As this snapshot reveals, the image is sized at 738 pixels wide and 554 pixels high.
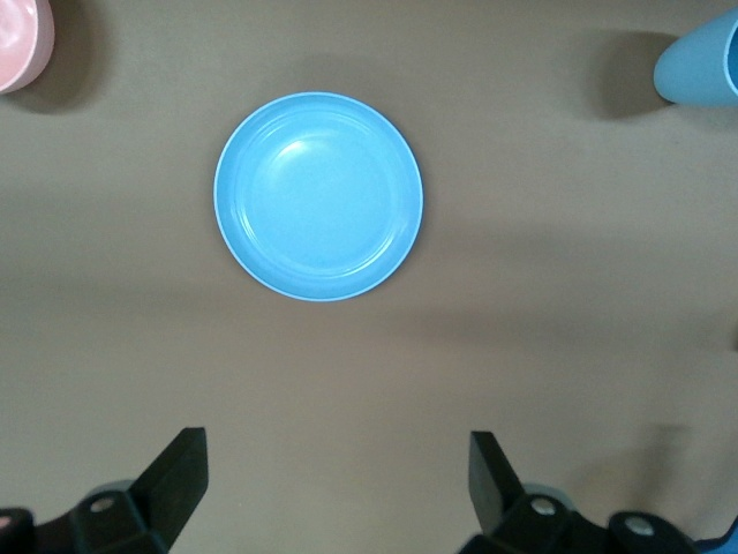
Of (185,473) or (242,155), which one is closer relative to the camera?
(185,473)

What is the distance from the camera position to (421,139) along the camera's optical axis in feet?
1.42

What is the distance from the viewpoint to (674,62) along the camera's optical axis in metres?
0.39

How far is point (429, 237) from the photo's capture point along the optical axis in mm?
461

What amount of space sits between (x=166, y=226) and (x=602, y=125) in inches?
17.54

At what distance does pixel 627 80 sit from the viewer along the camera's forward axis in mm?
420

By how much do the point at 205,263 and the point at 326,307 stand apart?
5.30 inches

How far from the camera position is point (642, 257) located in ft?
1.54

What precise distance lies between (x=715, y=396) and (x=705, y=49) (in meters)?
0.39

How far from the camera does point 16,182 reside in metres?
0.44

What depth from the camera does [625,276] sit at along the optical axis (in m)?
0.47

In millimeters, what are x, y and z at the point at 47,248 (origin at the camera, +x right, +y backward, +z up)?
(-336, -459, 31)

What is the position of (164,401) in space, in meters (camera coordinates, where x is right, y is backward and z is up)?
(-0.239, -0.510, -0.141)

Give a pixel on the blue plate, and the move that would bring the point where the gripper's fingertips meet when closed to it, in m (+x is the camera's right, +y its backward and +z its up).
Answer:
[318,195], offset (-0.042, -0.277, 0.142)

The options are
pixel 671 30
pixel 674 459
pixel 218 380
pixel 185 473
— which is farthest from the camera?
pixel 674 459

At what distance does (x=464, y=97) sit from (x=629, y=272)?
25.5cm

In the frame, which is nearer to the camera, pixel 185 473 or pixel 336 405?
pixel 185 473

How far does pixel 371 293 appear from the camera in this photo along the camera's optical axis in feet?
1.57
